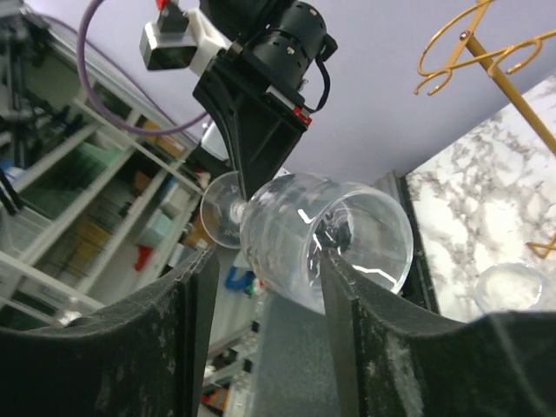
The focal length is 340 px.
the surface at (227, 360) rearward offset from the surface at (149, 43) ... 30 inches
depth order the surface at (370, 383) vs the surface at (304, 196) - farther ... the surface at (304, 196)
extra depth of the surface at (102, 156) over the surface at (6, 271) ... 27 inches
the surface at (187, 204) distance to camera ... 111 inches
